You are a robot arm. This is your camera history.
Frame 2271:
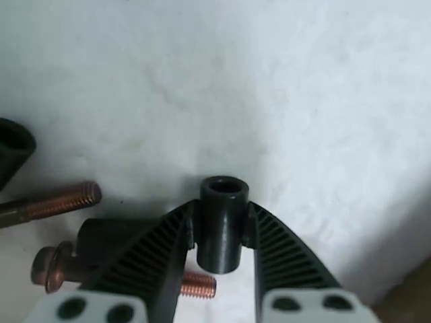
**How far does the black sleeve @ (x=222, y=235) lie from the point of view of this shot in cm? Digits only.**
10.8

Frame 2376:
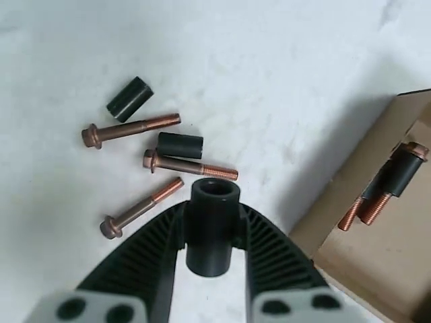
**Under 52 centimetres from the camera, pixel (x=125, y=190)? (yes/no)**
Yes.

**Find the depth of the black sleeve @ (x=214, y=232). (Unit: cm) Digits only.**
12.1

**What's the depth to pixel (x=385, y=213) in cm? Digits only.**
25.3

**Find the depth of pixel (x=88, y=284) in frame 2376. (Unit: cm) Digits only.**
8.3

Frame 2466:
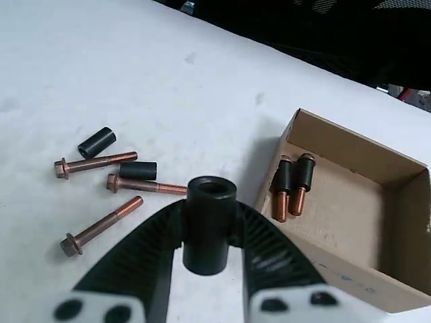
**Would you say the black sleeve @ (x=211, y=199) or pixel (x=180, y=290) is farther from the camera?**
pixel (x=180, y=290)

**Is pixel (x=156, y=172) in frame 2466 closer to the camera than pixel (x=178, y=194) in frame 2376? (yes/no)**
No.

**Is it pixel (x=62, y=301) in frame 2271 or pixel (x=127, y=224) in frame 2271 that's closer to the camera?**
pixel (x=62, y=301) in frame 2271

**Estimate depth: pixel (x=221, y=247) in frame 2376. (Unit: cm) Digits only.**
12.5

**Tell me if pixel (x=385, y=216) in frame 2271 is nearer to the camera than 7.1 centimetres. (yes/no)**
No.

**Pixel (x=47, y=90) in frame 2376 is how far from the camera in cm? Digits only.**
22.9

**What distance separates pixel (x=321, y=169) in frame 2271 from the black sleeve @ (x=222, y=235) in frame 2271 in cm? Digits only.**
4.3

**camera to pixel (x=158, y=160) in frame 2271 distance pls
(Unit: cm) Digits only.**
10.7

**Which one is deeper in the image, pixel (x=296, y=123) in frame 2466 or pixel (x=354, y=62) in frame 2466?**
pixel (x=354, y=62) in frame 2466

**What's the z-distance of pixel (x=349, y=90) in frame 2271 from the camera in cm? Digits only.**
9.9

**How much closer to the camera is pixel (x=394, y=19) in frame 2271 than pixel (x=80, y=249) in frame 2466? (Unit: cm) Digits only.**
14.5

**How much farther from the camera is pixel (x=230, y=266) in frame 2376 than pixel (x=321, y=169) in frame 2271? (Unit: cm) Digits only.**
14.8

